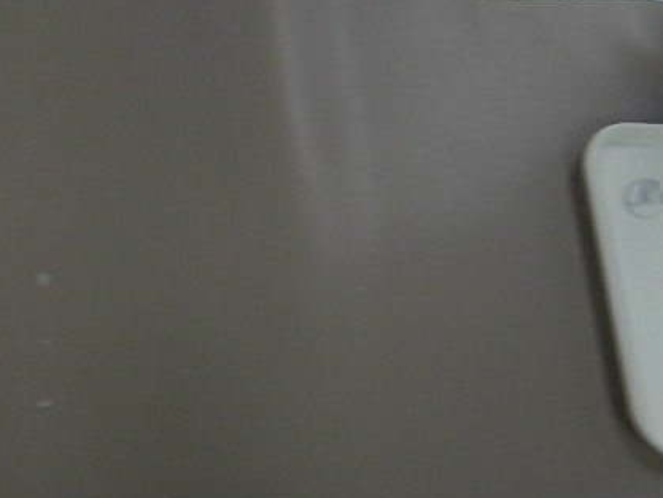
Q1. The surface at (568, 145) is less than 30 inches from camera, true? Write 1 for yes and 0 for no.
A1. 1

Q2. camera to the surface at (468, 282) distance pls
A2. 18.6 inches

Q3. What's the depth of the surface at (242, 382) in this frame?
A3. 16.4 inches

Q4. Distance from the surface at (234, 99) to the surface at (364, 494)?
A4. 9.9 inches

Q5. What's the depth to the surface at (99, 213)?
A5. 16.7 inches

